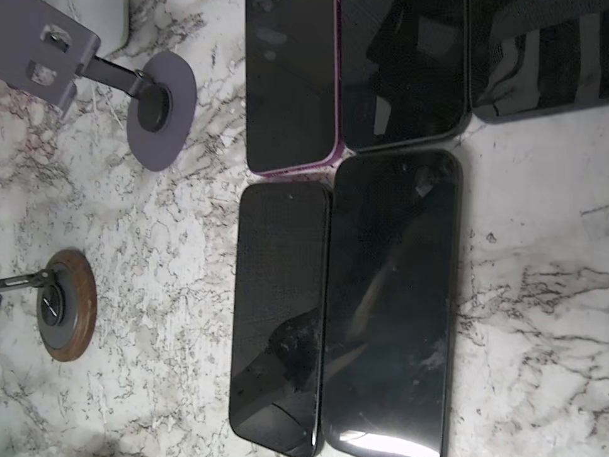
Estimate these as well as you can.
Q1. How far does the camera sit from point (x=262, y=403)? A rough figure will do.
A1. Approximately 25 cm

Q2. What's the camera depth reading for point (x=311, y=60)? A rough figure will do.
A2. Approximately 25 cm

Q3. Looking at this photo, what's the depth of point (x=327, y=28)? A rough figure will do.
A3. Approximately 24 cm

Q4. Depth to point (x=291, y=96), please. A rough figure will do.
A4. Approximately 26 cm

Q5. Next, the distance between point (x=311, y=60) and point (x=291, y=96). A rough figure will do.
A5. Approximately 2 cm

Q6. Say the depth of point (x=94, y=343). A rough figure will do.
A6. Approximately 39 cm

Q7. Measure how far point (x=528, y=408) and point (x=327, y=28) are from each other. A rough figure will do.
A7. Approximately 21 cm

